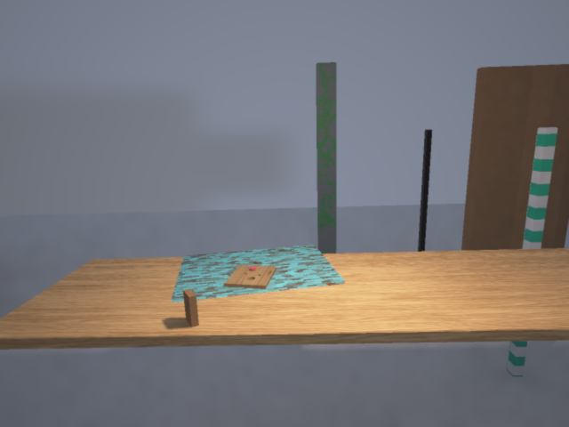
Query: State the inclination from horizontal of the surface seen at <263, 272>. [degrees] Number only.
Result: 1
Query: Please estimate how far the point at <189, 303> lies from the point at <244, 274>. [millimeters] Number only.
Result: 292
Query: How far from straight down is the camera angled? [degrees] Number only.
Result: 77
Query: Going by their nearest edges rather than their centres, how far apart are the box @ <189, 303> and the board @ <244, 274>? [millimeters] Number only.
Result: 174
